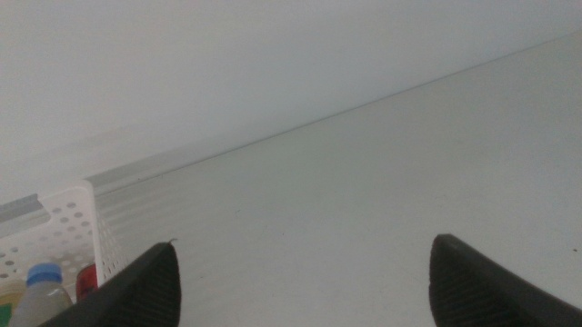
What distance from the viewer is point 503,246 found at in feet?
1.614

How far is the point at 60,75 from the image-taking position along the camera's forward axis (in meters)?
0.472

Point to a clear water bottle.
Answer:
[41,290]

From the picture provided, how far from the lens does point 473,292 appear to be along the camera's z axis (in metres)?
0.093

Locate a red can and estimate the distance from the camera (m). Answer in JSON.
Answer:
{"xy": [86, 281], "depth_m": 0.476}

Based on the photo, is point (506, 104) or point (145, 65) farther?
point (506, 104)

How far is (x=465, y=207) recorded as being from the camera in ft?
1.754

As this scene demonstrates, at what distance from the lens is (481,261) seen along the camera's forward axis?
98 millimetres

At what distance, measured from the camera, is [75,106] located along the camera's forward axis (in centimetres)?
50.7

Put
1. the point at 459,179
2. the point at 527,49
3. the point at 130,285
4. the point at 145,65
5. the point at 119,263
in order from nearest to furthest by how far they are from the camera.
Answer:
the point at 130,285, the point at 119,263, the point at 145,65, the point at 459,179, the point at 527,49

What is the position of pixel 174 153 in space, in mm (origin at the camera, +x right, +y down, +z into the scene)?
(-182, -19, 617)

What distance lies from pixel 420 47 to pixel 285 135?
0.829 feet

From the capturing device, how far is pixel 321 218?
0.548 metres

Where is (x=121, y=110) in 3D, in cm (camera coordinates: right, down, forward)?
(-22.5, -7.2, 53.5)

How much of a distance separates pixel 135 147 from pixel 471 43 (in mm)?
550

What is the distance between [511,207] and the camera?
0.527m

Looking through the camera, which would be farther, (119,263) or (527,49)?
(527,49)

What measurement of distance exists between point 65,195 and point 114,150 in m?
0.167

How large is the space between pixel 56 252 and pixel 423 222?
43.5 centimetres
